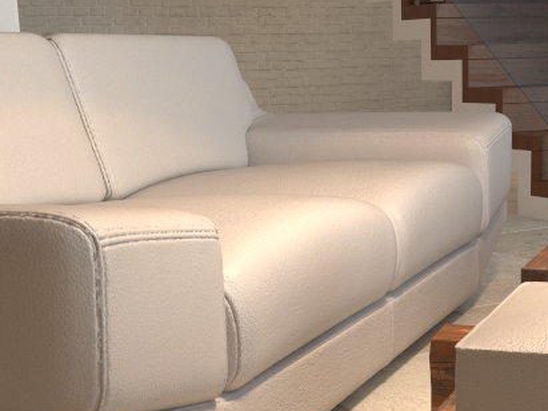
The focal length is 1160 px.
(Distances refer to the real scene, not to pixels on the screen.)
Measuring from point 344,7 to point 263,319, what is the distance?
8.84 metres

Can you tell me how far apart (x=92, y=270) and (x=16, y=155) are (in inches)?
42.6

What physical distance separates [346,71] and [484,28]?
5.23 meters

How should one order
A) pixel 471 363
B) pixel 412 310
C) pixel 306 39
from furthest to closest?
pixel 306 39
pixel 412 310
pixel 471 363

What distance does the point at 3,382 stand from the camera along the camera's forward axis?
141 centimetres

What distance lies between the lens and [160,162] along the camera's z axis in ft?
9.47

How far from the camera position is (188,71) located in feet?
10.4

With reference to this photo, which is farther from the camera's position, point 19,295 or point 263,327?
point 263,327

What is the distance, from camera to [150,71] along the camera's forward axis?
2.98 metres

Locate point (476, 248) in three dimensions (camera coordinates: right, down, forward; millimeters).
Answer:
(551, 118, 3134)

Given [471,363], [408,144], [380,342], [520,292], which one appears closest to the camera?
[471,363]

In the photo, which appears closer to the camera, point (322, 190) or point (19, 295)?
point (19, 295)

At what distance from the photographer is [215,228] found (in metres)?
1.67

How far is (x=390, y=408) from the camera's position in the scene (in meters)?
2.29

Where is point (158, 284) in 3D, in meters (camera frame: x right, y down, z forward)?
(-0.15, 0.10, 1.49)

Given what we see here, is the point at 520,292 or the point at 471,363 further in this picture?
the point at 520,292

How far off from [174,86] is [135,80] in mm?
185

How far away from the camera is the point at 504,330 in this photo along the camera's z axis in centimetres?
116

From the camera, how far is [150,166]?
284cm

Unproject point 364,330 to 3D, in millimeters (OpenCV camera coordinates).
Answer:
(179, 247, 2287)

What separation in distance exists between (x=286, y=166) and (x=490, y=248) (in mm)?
750

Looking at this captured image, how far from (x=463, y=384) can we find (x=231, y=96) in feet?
7.53

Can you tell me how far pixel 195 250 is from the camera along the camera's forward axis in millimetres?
1585
